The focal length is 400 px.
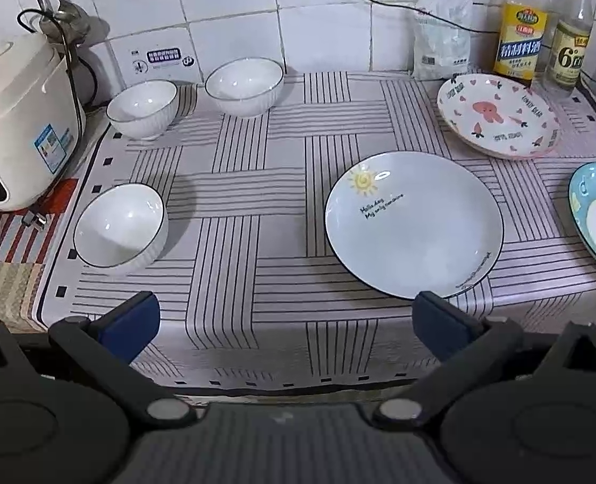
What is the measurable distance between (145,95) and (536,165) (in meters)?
0.61

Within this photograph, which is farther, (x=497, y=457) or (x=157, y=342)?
(x=157, y=342)

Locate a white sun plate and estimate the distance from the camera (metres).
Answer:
[414,222], 0.449 metres

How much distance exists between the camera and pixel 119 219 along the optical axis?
18.07 inches

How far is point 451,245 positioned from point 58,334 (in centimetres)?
41.6

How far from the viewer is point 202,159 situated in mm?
544

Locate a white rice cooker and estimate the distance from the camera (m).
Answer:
[3,121], 0.401 m

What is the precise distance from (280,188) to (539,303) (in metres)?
0.35

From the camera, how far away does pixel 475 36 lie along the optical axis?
57.5 cm

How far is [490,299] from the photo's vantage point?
38.8cm

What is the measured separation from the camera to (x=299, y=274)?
0.43 meters

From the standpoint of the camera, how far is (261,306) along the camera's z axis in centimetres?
41.3

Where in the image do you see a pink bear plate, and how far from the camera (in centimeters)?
[499,116], 53.5 centimeters

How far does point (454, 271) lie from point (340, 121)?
0.924 feet

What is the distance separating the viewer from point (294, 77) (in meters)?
0.64

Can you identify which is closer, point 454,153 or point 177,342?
point 177,342

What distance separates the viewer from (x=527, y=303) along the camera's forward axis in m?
0.39

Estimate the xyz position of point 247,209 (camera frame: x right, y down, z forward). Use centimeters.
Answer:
(-6.2, -4.0, 48.5)

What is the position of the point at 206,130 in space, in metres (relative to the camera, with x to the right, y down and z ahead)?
(-0.140, -0.169, 0.580)
